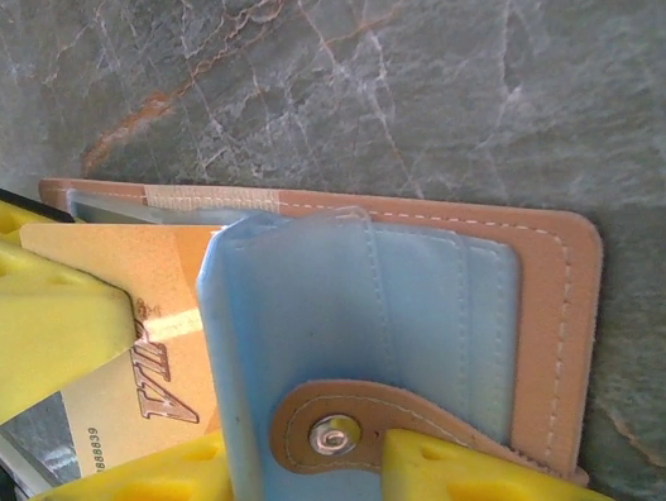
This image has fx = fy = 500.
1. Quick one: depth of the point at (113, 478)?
0.068 meters
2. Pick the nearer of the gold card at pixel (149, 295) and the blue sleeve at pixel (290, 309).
The blue sleeve
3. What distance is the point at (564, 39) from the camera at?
0.065 meters
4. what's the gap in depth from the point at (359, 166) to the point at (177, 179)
0.035 meters
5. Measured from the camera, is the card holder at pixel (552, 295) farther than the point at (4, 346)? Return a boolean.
False
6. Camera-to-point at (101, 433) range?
0.124 meters
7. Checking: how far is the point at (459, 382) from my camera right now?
0.082 meters
